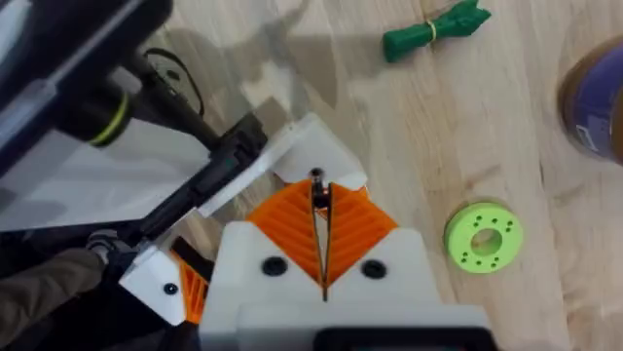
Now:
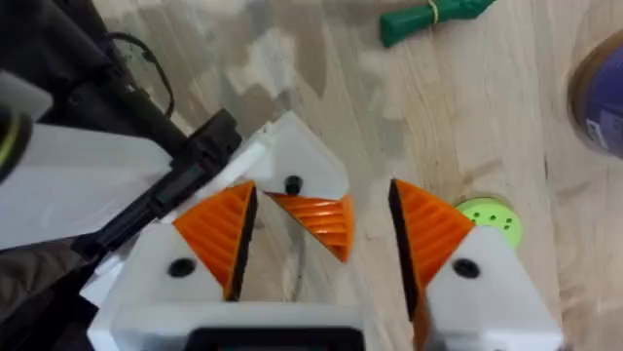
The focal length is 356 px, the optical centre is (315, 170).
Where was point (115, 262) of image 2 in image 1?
[152, 252]
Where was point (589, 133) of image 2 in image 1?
[579, 137]
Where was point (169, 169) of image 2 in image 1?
[208, 160]
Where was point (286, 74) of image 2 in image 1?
[298, 89]
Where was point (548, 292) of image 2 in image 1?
[552, 296]
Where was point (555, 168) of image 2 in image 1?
[550, 172]
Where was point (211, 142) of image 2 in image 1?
[245, 137]
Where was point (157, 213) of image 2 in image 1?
[196, 202]
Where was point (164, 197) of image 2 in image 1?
[203, 187]
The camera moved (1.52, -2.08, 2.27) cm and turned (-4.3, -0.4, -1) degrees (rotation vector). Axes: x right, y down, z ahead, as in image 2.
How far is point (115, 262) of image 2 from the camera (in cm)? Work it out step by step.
Match in image 1: (152, 252)
Lens distortion: small
Without the rotation = (152, 252) rotated by (4.3, 0.4, 1) degrees = (156, 221)
Shift in x = 156 - 115 = 41 px
Pixels from centre = 156 - 315 = -159 px
Depth = (focal length * move right - pixels from centre * move ahead) / shift = (356 * 1.52 - (-159) * 2.27) / 41 = (541.12 - (-360.93)) / 41 = 902.05 / 41 = 22.0 cm
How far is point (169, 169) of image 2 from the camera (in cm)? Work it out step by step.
Match in image 1: (208, 160)
Lens distortion: small
Without the rotation = (208, 160) rotated by (4.3, 0.4, 1) degrees = (211, 131)
Shift in x = 211 - 169 = 42 px
Pixels from centre = 211 - 315 = -104 px
Depth = (focal length * move right - pixels from centre * move ahead) / shift = (356 * 1.52 - (-104) * 2.27) / 42 = (541.12 - (-236.08)) / 42 = 777.2 / 42 = 18.5 cm
